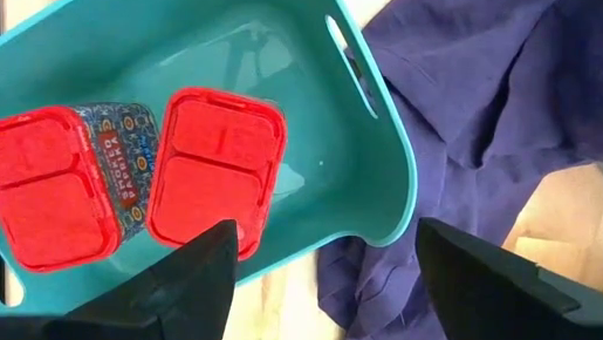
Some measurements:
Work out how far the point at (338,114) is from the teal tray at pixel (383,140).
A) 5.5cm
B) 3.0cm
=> A
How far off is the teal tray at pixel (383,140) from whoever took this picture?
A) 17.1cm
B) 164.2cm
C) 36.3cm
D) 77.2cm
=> A
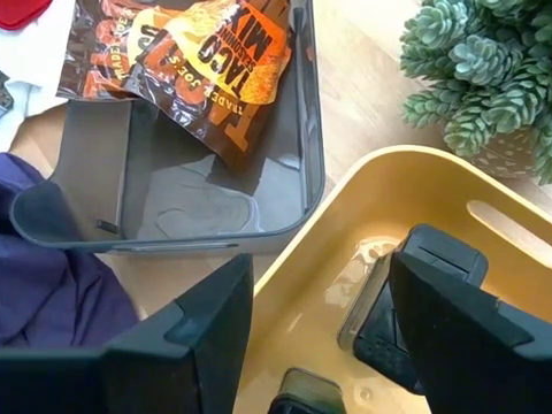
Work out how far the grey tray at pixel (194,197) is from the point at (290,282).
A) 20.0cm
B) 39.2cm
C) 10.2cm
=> C
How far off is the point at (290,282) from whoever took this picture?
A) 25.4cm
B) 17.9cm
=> B
